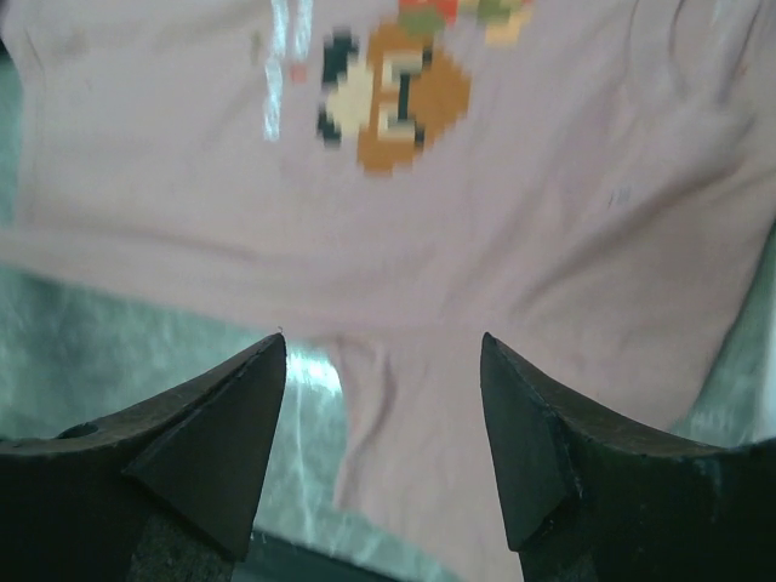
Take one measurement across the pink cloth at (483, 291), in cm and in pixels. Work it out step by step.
Real size ~ 48.0 cm
Opposite edges: (110, 291), (745, 291)
Size in pixels = 745 - 110 = 635 px
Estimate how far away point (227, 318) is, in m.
0.38
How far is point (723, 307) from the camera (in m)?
0.26
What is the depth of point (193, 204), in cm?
39.4
